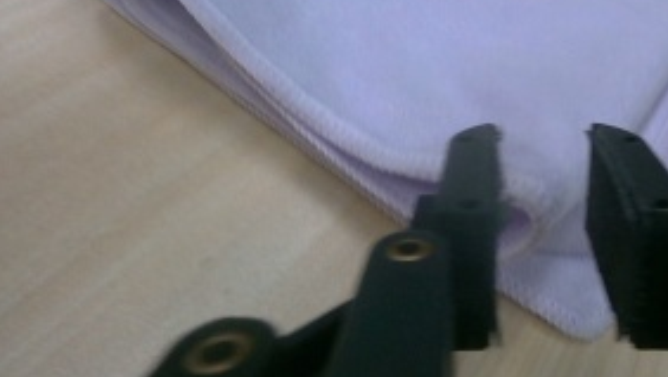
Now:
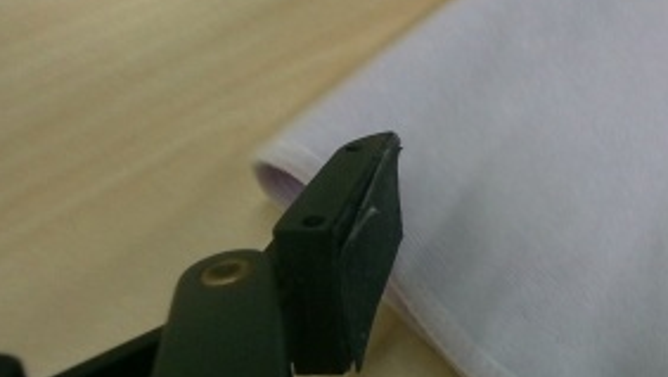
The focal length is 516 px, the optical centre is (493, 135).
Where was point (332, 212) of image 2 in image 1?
on the gripper
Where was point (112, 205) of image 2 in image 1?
out of view
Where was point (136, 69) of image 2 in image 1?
out of view
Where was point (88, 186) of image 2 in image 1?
out of view
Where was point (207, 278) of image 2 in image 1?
on the gripper
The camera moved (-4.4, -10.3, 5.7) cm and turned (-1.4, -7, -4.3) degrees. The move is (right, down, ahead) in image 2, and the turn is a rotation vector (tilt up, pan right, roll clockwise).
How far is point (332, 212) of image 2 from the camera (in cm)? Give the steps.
In image 1: it moves with the camera, so can't triangulate
Estimated depth ≈ 7.2 cm
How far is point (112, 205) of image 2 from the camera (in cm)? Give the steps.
In image 1: out of view, so can't triangulate
Estimated depth ≈ 12.6 cm
